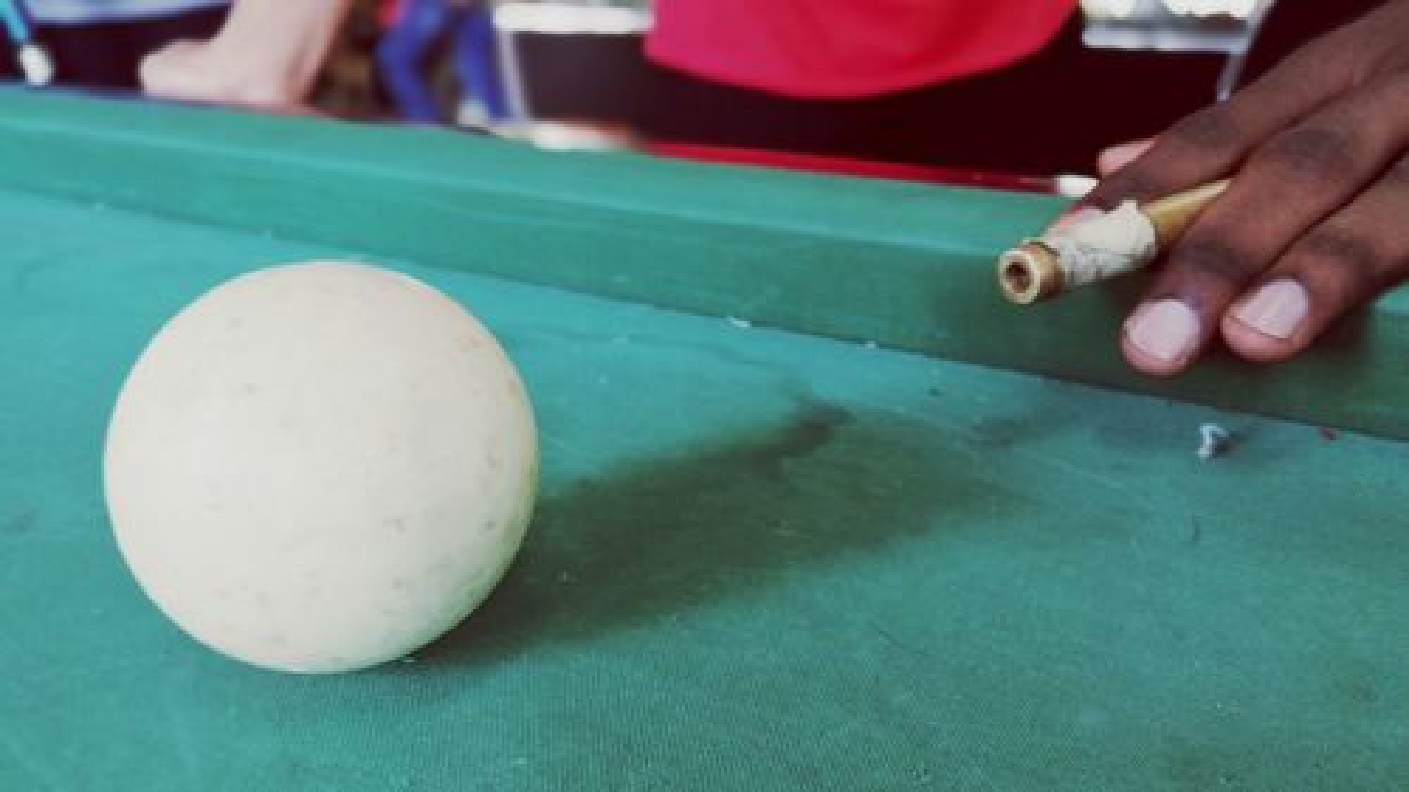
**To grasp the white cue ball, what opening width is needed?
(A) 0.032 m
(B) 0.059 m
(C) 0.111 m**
(B) 0.059 m

